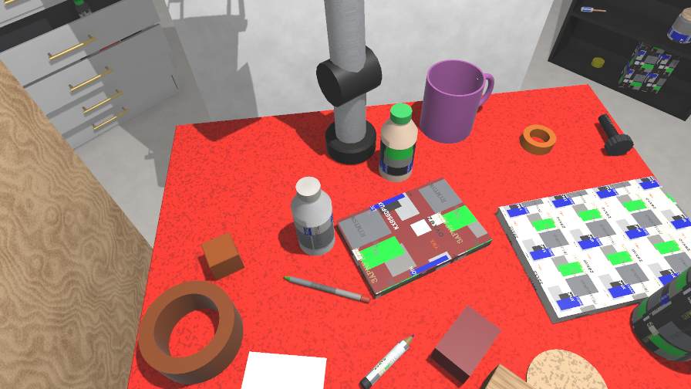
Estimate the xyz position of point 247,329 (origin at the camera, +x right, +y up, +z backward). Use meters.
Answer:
(-0.125, -0.173, -0.535)

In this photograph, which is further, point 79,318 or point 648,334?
point 79,318

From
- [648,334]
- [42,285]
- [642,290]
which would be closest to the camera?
[648,334]

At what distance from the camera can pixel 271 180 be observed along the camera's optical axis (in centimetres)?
68.1

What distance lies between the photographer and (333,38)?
21.09 inches

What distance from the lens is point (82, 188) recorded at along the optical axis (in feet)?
2.685

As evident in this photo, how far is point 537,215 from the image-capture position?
23.67 inches

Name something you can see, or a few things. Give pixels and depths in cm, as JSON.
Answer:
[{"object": "bottle", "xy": [313, 217], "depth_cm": 52.3}, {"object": "bolt", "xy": [615, 140], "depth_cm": 66.7}, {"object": "cube", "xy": [222, 255], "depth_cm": 55.5}, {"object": "block", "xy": [465, 344], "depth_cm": 47.8}]

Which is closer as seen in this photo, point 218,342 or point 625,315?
point 218,342

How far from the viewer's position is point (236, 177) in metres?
0.687

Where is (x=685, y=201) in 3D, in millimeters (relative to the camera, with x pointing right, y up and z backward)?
(1223, -26, -1504)

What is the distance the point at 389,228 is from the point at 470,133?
0.254 metres

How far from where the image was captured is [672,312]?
0.451 m

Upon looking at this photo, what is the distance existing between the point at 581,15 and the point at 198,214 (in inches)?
73.09

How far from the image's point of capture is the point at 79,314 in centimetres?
76.6

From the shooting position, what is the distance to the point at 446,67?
698 mm

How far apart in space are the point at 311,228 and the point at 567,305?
1.096ft

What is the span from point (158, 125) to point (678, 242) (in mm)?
1825
